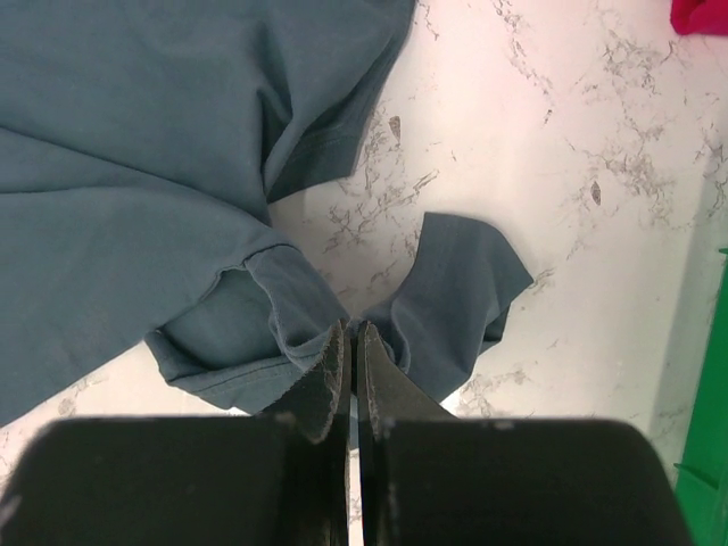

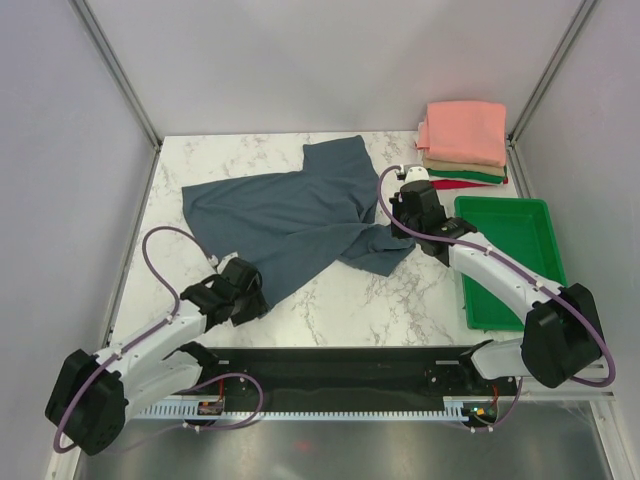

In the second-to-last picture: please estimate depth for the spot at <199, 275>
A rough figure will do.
26 centimeters
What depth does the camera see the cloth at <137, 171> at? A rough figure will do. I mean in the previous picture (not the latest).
28 centimeters
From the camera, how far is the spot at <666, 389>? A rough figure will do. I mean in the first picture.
26 centimeters
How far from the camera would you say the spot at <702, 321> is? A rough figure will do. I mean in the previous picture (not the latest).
26 centimeters
